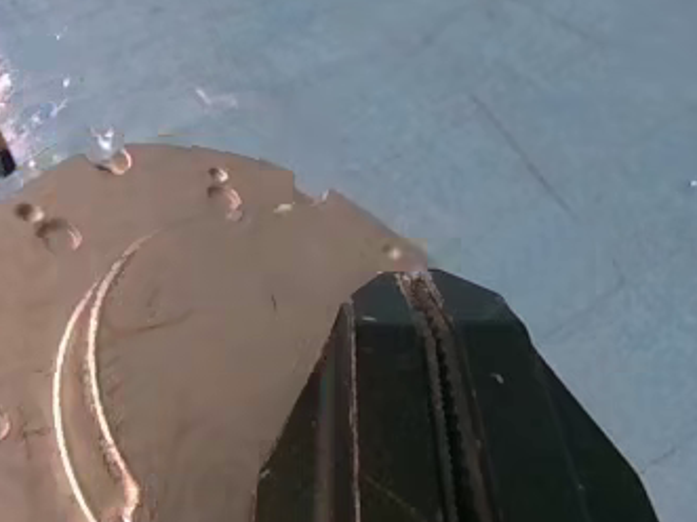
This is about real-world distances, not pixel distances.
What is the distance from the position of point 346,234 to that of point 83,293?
3.8 cm

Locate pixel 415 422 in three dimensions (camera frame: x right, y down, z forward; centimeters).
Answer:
(0.6, 1.3, 7.1)

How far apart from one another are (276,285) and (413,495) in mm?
52

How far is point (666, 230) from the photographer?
0.207 m

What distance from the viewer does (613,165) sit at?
22.4 centimetres

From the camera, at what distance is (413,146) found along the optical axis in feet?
0.779

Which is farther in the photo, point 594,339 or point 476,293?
point 594,339

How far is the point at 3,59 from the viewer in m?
0.293

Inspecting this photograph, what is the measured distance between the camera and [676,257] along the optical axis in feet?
0.659

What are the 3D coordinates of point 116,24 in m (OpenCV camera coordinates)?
(-0.086, -0.088, 0.301)

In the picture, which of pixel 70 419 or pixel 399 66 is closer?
pixel 70 419

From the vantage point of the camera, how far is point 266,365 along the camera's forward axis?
0.339 ft

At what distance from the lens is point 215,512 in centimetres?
8.9

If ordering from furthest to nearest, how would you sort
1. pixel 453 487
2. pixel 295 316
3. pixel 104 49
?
pixel 104 49
pixel 295 316
pixel 453 487

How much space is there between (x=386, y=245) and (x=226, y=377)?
32mm

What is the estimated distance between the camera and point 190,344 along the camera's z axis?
104 millimetres

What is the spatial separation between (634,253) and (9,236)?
0.147 meters

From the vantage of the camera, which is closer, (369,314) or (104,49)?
(369,314)

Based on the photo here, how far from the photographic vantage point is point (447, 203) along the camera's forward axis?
0.221m

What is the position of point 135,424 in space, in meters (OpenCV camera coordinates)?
(-0.024, 0.019, 0.096)

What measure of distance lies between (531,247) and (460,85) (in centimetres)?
6.9

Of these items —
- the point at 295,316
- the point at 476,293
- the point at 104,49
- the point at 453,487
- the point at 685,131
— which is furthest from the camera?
the point at 104,49

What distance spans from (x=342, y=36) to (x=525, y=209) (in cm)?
10.0
